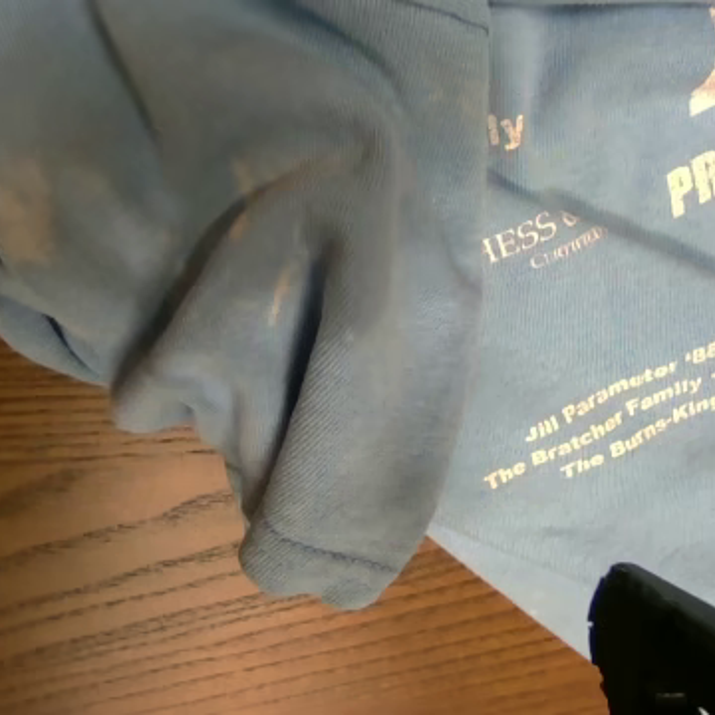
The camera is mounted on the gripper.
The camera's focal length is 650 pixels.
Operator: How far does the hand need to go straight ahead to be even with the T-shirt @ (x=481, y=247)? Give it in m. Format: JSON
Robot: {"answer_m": 0.069}
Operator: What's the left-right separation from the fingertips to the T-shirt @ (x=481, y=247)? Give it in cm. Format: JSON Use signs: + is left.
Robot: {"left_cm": -4.3}
